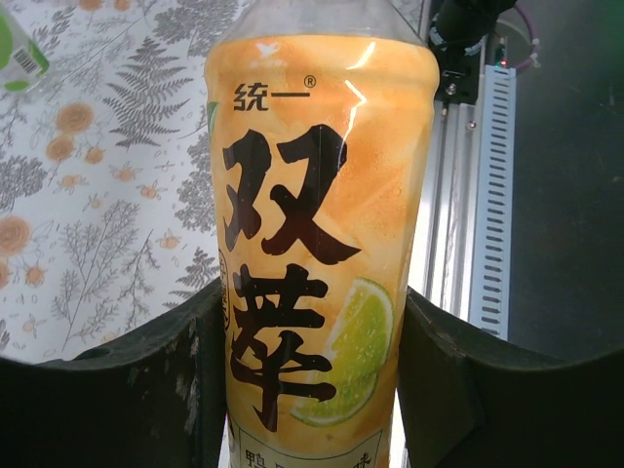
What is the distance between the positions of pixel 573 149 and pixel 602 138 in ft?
0.141

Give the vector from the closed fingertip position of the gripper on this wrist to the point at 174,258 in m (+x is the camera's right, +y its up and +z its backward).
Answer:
(-0.137, -0.006, -0.236)

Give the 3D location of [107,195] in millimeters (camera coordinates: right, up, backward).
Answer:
(-213, 42, -403)

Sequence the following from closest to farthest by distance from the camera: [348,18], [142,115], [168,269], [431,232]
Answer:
[348,18], [168,269], [431,232], [142,115]

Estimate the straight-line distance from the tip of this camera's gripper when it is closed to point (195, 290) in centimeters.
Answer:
25.6

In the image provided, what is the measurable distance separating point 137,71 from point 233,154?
17.89 inches

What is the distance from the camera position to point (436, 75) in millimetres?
87

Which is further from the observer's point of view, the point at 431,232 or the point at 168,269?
the point at 431,232

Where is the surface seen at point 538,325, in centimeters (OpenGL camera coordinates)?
(23.3, -9.1, -38.3)

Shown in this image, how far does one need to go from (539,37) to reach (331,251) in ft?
1.944

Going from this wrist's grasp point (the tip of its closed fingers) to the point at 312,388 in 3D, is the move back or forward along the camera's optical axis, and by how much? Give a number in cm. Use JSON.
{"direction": "back", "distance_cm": 5.7}

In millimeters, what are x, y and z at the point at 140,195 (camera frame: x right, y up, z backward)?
(-178, 42, -405)

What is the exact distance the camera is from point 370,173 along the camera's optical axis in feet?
0.264

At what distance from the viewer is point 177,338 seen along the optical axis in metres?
0.082

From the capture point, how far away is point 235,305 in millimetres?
95

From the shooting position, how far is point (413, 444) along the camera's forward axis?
2.58 inches

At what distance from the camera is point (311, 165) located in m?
0.079

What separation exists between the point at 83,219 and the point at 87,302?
0.088 m

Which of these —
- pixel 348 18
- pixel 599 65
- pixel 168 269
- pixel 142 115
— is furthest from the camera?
pixel 599 65

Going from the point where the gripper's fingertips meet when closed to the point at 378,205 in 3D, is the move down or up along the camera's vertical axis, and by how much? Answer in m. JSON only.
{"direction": "up", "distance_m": 0.025}

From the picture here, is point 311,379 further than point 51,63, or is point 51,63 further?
point 51,63

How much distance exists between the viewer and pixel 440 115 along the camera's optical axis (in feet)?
1.507

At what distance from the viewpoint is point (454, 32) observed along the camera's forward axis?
45.1 cm

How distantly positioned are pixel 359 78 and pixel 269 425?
0.281ft

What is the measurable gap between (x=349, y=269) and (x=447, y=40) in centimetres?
48.0

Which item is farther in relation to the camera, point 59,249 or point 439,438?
point 59,249

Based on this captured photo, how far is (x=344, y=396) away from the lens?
3.69 inches
